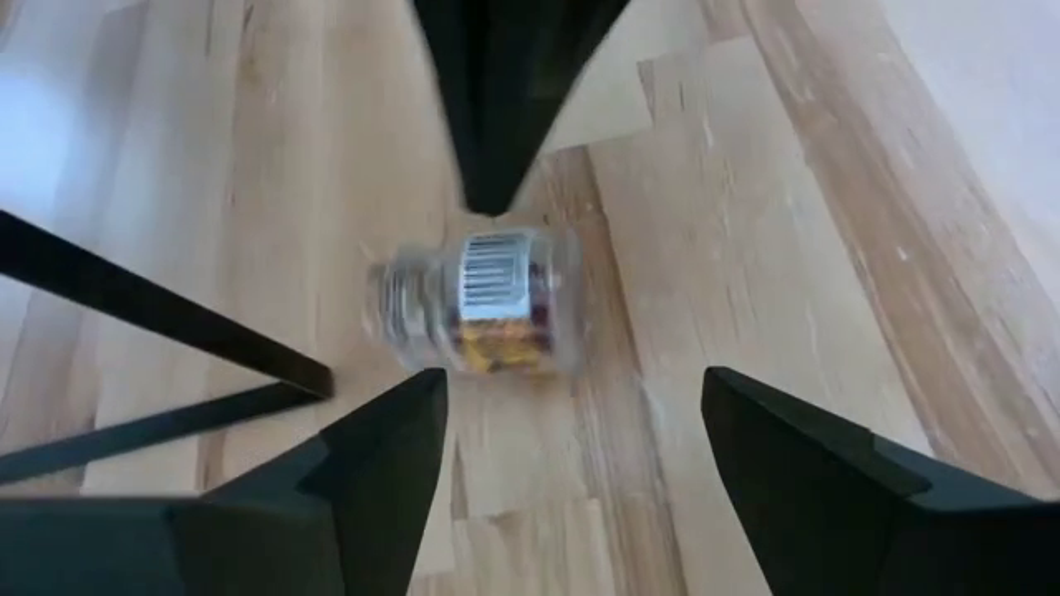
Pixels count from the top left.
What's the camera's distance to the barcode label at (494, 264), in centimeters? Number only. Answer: 13.9
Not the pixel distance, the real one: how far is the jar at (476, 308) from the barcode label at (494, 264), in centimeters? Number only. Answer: 1.2
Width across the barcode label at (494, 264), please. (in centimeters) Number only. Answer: 1.7
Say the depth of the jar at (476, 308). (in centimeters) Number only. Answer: 13.7
